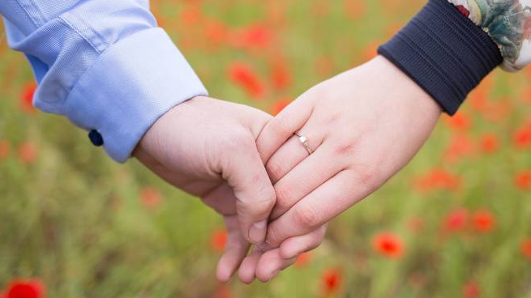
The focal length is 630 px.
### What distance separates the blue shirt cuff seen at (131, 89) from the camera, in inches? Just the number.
17.4

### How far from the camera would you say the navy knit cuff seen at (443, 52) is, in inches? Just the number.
17.6

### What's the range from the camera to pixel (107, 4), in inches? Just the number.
17.5

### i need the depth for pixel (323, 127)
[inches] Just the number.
18.1

